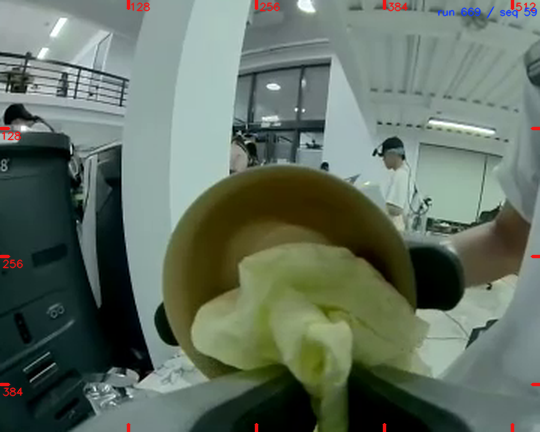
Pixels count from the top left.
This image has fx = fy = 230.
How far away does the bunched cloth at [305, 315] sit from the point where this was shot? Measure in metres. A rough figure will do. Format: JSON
{"answer_m": 0.08}
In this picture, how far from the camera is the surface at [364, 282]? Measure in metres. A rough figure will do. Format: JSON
{"answer_m": 0.09}
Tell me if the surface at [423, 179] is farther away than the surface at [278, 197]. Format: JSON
{"answer": true}
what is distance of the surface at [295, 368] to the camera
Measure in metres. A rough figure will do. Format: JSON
{"answer_m": 0.07}
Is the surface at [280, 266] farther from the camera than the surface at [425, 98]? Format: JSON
{"answer": false}
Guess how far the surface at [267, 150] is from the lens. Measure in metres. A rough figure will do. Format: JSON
{"answer_m": 6.08}
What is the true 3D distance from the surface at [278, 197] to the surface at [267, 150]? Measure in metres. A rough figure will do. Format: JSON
{"answer_m": 6.23}
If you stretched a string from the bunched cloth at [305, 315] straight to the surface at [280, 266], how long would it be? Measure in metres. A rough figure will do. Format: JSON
{"answer_m": 0.02}
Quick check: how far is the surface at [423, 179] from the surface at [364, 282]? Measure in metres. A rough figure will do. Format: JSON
{"answer_m": 5.62}
